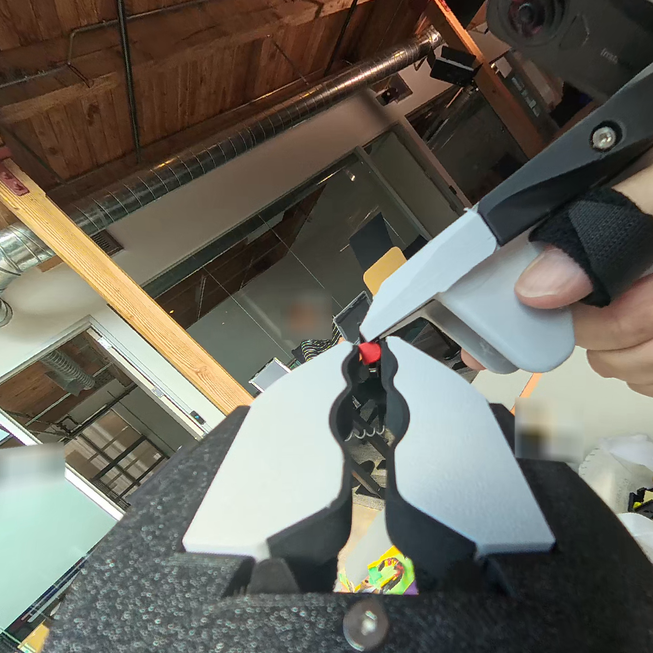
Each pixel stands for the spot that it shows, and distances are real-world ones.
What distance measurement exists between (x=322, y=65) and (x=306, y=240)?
7.654 feet

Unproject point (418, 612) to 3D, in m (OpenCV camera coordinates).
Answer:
(0.013, 0.039, 0.045)

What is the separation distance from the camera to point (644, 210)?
0.339 ft

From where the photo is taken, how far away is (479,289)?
0.122 meters

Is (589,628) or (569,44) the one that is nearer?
(589,628)

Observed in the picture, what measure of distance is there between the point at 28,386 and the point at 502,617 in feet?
17.582

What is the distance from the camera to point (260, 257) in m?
4.498

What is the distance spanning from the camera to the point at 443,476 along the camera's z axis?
70 mm

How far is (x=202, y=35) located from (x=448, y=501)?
4031 millimetres

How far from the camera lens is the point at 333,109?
5.412 meters

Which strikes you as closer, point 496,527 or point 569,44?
point 496,527

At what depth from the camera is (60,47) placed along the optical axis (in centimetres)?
285.9

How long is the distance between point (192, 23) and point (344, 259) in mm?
2491

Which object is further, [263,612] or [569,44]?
[569,44]

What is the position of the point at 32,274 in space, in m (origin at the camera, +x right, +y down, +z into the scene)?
(-2.450, -0.389, 3.575)

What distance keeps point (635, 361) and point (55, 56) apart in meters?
3.650

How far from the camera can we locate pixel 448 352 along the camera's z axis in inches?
103.65

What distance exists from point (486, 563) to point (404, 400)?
0.044m

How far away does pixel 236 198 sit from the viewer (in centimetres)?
454.8

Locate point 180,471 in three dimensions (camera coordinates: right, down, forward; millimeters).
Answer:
(-30, 31, 78)

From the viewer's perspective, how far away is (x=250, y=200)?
4.610 metres
